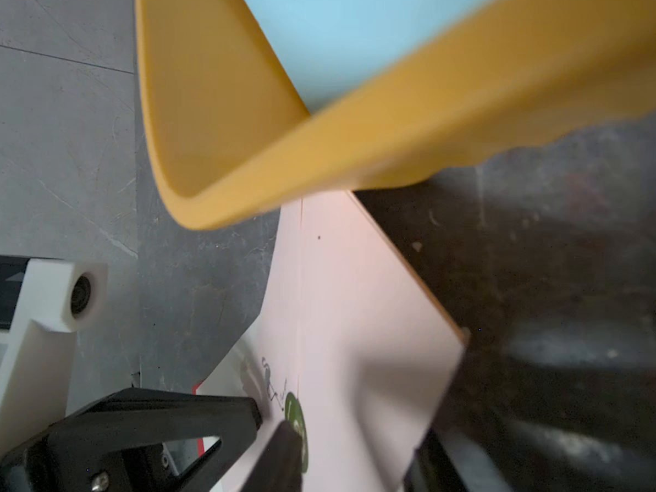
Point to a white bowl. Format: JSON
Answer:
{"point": null}
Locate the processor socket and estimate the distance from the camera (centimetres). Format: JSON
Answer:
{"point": null, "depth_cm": null}
Depth comparison between the yellow-orange storage box located at (x=214, y=83) and the spot at (x=593, y=431): which is farther? Format: JSON
Answer:
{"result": "yellow-orange storage box located at (x=214, y=83)"}
